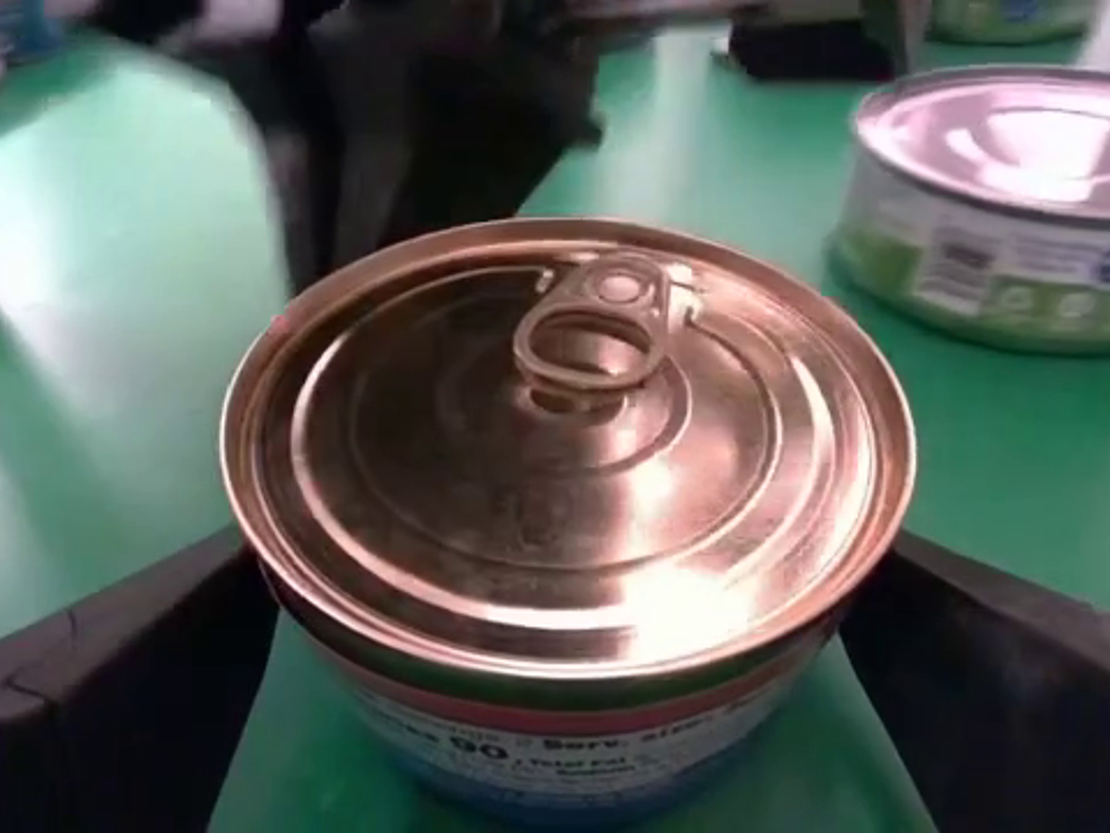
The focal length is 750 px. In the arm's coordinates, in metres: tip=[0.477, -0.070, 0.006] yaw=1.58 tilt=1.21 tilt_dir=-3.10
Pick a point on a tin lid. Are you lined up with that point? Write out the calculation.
Tin lid: at (567, 438)
Where the gripper would land if lowered straight down: (563, 554)
Gap right in the image ≈ 0.001 m
Gap up in the image ≈ -0.005 m (measured parallel to the ground, though from here the point appears above the landing spot)
Image right, in the arm's axes = (cos(yaw), sin(yaw)) = (cos(1.58), sin(1.58)) = (-0.009, 1.000)
Image up, in the arm's axes = (-sin(yaw), cos(yaw)) = (-1.000, -0.009)
Move = gap right × image right + gap up × image up = 0.001 × (-0.009, 1.000) + (-0.005) × (-1.000, -0.009) = (0.005, 0.001) m
Goal = tip + move = (0.477, -0.070) + (0.005, 0.001) = (0.482, -0.069) m
Length of the move = √(0.005² + 0.001²) = 0.005 m
Lined up (within 0.02 m)? 0.005 < 0.02, so yes
